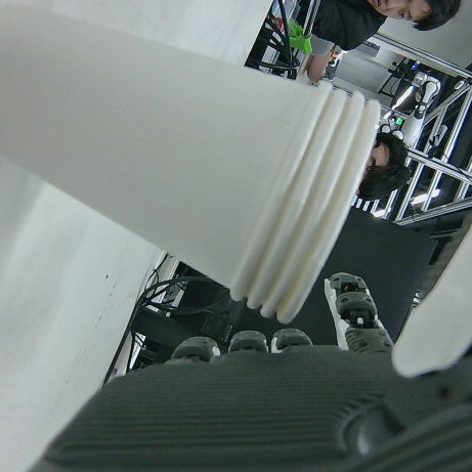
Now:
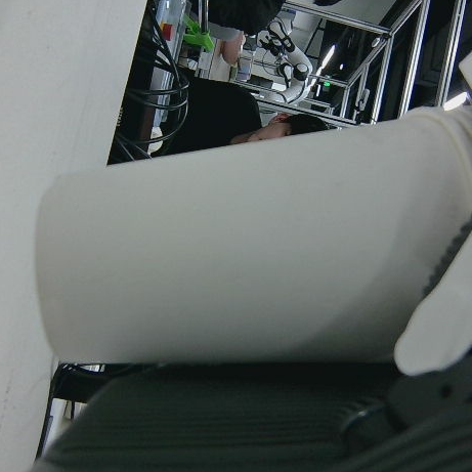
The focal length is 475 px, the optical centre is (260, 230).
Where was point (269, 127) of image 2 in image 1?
hidden
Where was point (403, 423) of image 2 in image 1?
on the gripper
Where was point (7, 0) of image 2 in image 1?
out of view
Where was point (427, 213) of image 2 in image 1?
out of view
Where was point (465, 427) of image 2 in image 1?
on the gripper
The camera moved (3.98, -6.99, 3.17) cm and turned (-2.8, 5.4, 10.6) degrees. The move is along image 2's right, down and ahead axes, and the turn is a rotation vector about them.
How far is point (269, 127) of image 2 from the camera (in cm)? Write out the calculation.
In image 1: hidden, so can't triangulate
Depth by eye: about 133.0 cm
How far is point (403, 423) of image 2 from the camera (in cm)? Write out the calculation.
In image 1: it moves with the camera, so can't triangulate
Depth by eye: about 7.5 cm
